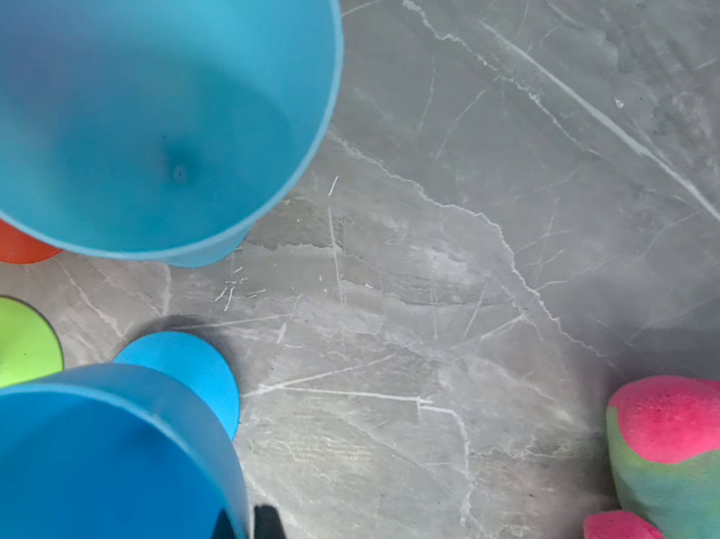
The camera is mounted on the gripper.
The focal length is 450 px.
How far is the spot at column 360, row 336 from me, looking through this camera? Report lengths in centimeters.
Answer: 26.6 centimeters
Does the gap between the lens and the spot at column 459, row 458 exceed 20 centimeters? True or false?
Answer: true
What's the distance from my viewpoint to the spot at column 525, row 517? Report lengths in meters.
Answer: 0.291 meters
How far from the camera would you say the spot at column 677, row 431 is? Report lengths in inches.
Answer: 9.4 inches
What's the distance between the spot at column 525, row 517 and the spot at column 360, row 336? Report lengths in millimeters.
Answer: 138 millimeters
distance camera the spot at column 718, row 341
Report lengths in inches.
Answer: 13.1 inches
